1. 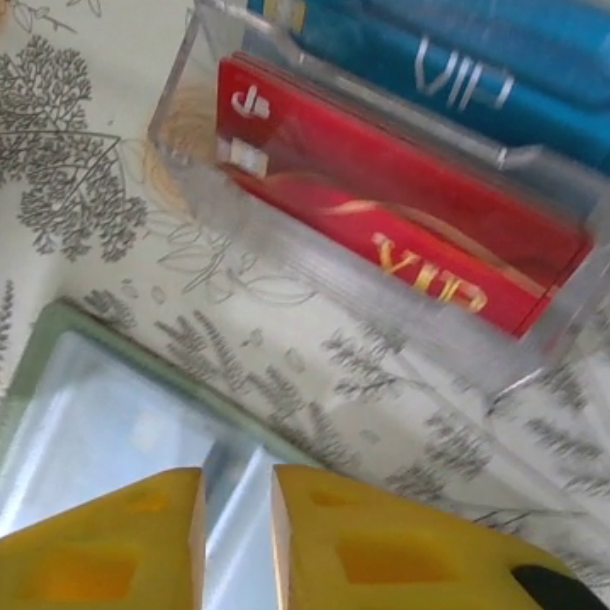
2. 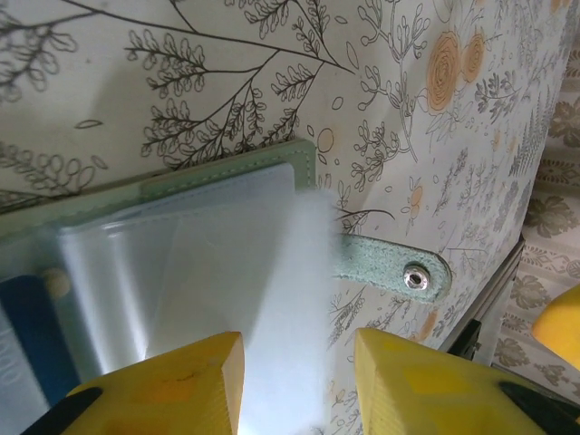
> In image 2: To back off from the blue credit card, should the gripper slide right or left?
Right.
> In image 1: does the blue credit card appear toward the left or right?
Right.
